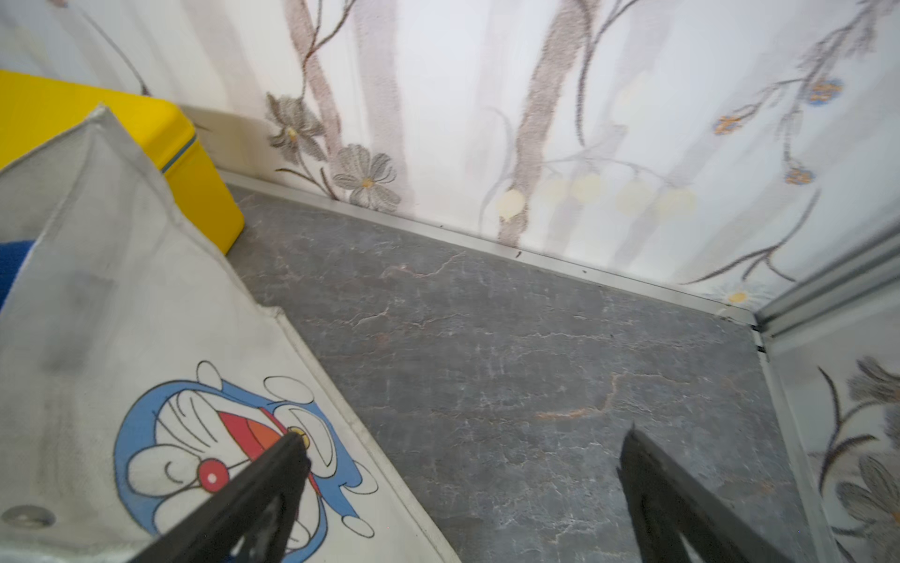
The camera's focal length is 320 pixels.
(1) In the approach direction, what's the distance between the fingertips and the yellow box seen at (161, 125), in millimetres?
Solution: 243 millimetres
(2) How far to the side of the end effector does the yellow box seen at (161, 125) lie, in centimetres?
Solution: left by 26.7 centimetres
